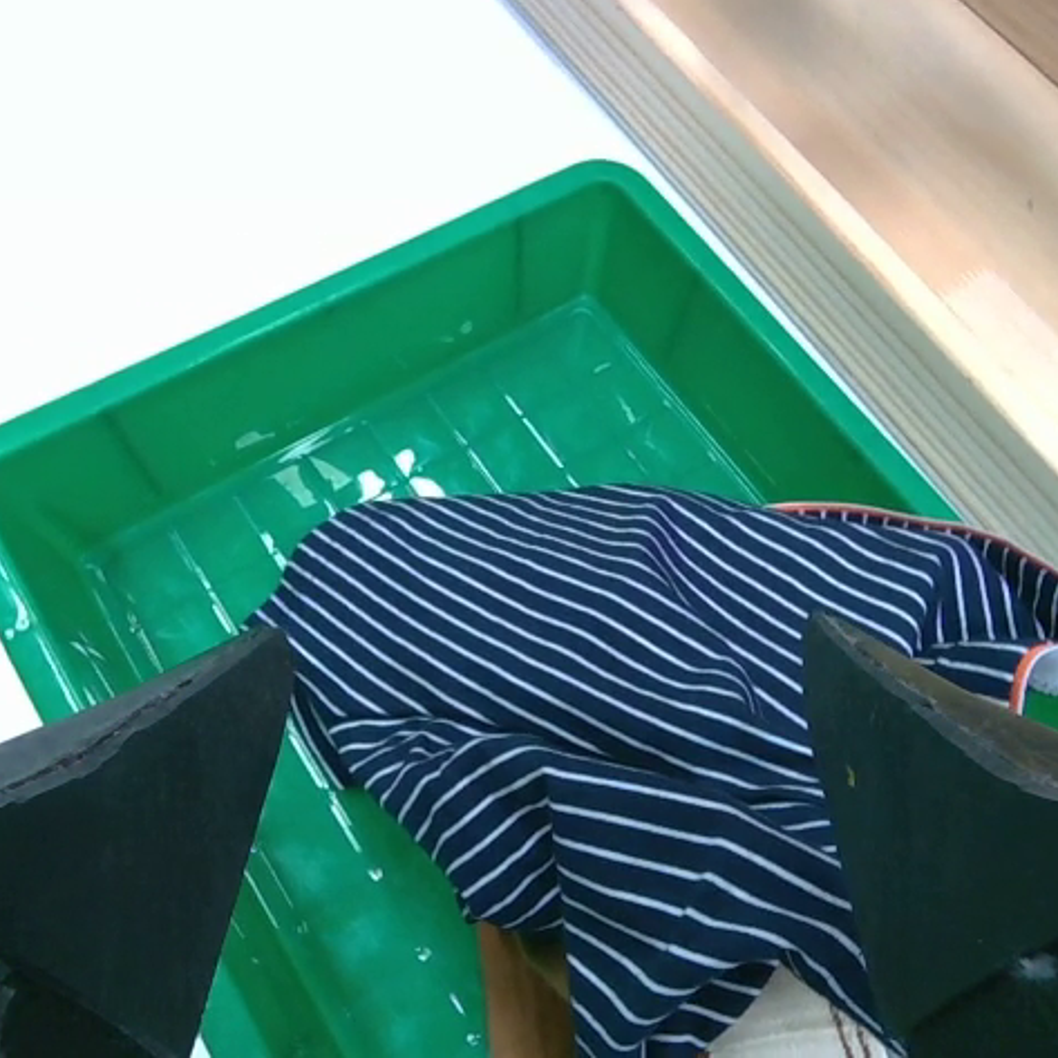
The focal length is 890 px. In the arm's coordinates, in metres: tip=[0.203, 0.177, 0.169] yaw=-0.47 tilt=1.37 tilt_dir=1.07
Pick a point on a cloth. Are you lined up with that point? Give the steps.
Cloth: at (558, 676)
Going straight down, the gripper lands at: (525, 722)
Gap right in the image: about 0.010 m
Gap up in the image: about 0.018 m
Image right, in the arm's axes = (cos(yaw), sin(yaw)) = (cos(-0.47), sin(-0.47)) = (0.892, -0.453)
Image up, in the arm's axes = (-sin(yaw), cos(yaw)) = (0.453, 0.892)
Move = gap right * image right + gap up * image up = 0.010 * (0.892, -0.453) + 0.018 * (0.453, 0.892) = (0.017, 0.012) m
Target = tip + move = (0.203, 0.177) + (0.017, 0.012) = (0.220, 0.189) m
Distance to move = sqrt(0.017^2 + 0.012^2) = 0.021 m
Lined up (within 0.02 m)? 0.021 >= 0.02, so no
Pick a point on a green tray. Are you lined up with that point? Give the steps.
Green tray: at (558, 341)
Going straight down, the gripper lands at: (525, 722)
Gap right in the image: about 0.016 m
Gap up in the image: about 0.179 m
Image right, in the arm's axes = (cos(yaw), sin(yaw)) = (cos(-0.47), sin(-0.47)) = (0.892, -0.453)
Image up, in the arm's axes = (-sin(yaw), cos(yaw)) = (0.453, 0.892)
Move = gap right * image right + gap up * image up = 0.016 * (0.892, -0.453) + 0.179 * (0.453, 0.892) = (0.095, 0.152) m
Target = tip + move = (0.203, 0.177) + (0.095, 0.152) = (0.298, 0.329) m
Distance to move = sqrt(0.095^2 + 0.152^2) = 0.179 m
Lined up (within 0.02 m)? 0.179 >= 0.02, so no
